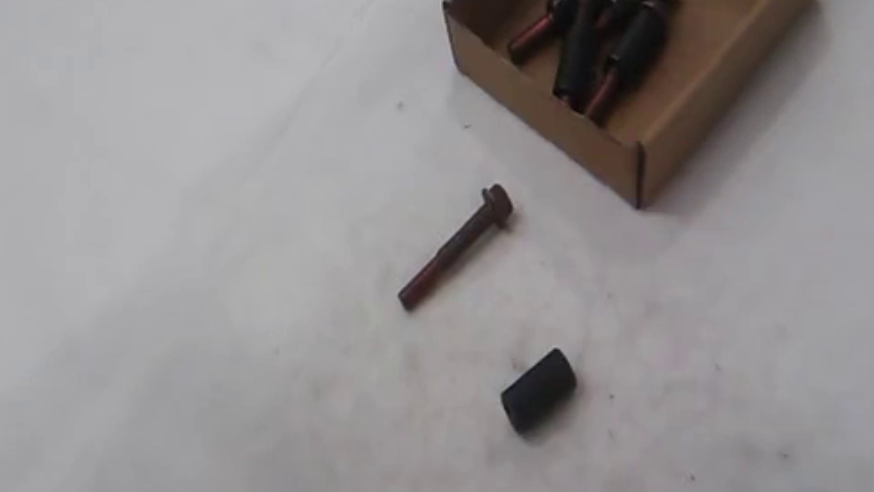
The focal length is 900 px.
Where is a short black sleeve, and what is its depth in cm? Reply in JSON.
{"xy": [538, 391], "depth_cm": 37.5}
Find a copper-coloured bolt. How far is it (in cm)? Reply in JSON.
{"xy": [453, 248], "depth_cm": 42.6}
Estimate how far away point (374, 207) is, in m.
0.45
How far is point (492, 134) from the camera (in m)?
0.45
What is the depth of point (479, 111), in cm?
46.1
